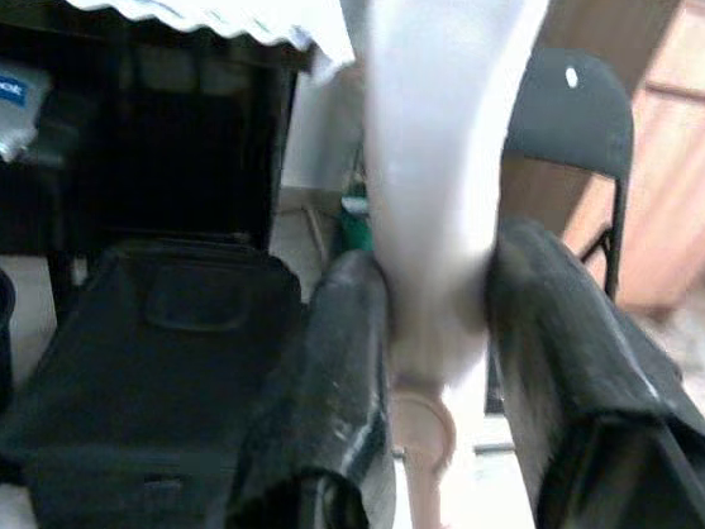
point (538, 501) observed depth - 2.7 in
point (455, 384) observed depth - 3.7 in
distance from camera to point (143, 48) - 33.9 in
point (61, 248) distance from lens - 32.3 in
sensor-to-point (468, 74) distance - 3.0 in
